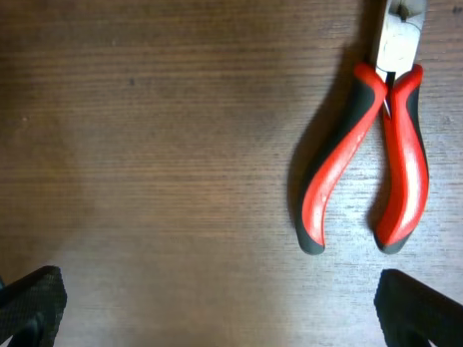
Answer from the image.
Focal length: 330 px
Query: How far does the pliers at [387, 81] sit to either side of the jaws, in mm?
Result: right: 57 mm
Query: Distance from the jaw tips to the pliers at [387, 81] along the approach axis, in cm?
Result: 3.9 cm
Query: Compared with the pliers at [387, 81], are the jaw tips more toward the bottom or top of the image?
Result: bottom
